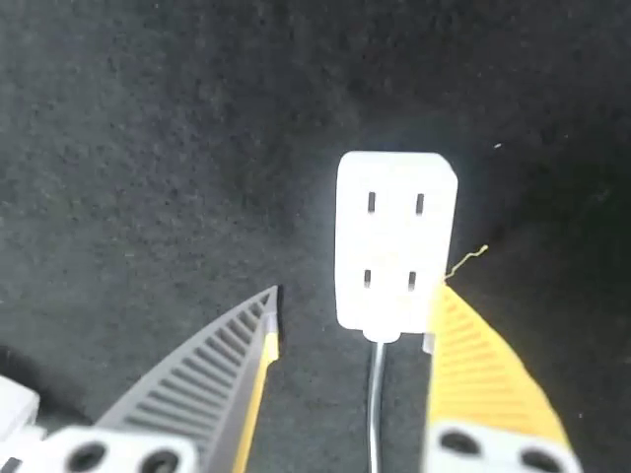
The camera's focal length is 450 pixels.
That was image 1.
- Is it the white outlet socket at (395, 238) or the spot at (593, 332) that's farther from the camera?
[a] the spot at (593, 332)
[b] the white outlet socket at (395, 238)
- [a] the spot at (593, 332)
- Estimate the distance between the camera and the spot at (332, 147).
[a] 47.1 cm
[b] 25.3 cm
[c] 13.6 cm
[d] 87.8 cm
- [c] 13.6 cm
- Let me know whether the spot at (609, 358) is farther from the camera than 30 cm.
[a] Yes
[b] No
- [b] No
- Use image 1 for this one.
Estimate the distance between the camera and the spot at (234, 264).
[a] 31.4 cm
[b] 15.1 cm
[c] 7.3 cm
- [b] 15.1 cm
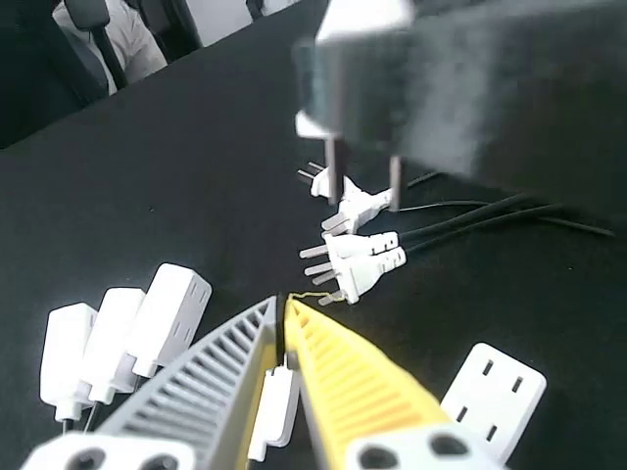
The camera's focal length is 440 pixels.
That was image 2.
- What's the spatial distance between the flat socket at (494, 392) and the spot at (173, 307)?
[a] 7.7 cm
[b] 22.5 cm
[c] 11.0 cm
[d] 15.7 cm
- [d] 15.7 cm
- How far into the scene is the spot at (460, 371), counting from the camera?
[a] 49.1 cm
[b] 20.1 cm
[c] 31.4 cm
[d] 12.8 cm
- [b] 20.1 cm
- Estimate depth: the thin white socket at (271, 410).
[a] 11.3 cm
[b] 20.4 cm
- [b] 20.4 cm
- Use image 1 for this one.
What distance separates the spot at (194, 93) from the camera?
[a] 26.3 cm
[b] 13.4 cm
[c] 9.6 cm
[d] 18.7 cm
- [b] 13.4 cm
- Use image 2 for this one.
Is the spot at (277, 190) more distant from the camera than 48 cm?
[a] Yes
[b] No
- [b] No
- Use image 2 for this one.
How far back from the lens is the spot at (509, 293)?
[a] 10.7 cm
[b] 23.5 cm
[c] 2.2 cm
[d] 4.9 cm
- [b] 23.5 cm
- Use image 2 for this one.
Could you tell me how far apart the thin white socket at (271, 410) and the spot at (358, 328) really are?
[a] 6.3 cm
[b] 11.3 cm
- [a] 6.3 cm
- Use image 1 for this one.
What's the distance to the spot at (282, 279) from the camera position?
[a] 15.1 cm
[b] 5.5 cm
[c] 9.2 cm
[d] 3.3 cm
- [a] 15.1 cm
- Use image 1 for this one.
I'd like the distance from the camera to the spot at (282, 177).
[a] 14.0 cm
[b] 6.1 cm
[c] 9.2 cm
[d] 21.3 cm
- [a] 14.0 cm
